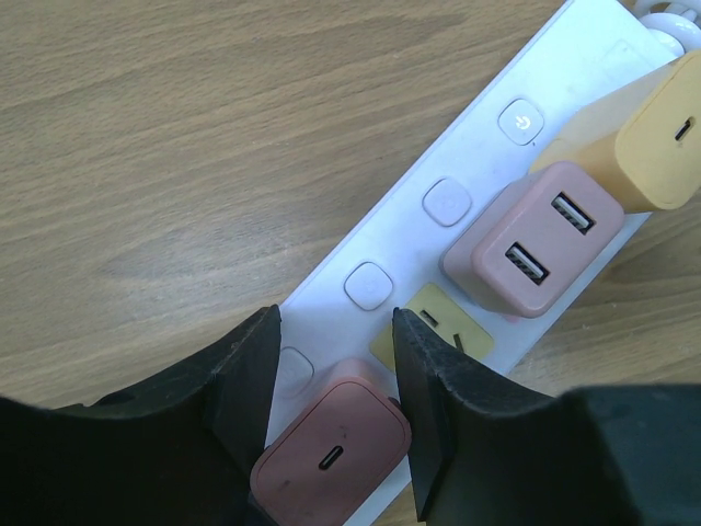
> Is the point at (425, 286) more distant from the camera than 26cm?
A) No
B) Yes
A) No
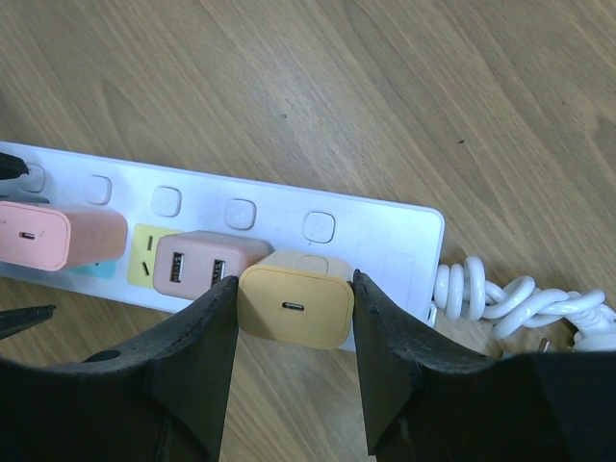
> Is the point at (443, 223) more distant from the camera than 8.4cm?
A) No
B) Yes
B) Yes
